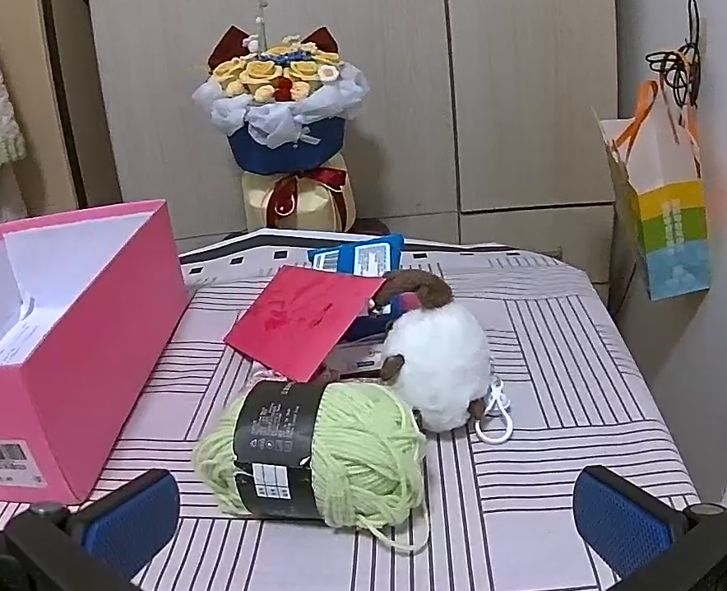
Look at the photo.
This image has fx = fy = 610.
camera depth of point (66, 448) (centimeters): 34
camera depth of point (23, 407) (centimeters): 31
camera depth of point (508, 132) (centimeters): 119
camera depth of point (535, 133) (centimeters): 119
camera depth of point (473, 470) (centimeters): 36
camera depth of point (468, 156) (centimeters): 121
